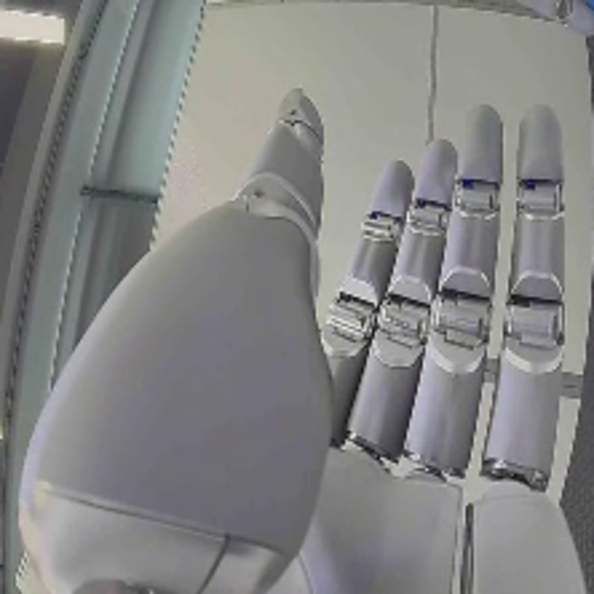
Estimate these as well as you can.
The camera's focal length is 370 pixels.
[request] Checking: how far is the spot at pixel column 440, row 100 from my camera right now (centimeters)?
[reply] 95.3 cm
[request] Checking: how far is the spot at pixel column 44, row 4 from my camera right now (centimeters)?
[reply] 133.2 cm
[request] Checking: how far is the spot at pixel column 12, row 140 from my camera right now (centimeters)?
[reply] 130.3 cm
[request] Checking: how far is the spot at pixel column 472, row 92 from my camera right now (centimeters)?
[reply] 91.8 cm
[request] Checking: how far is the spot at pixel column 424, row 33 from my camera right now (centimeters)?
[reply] 95.8 cm
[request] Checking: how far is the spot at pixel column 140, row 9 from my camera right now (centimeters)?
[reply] 146.0 cm
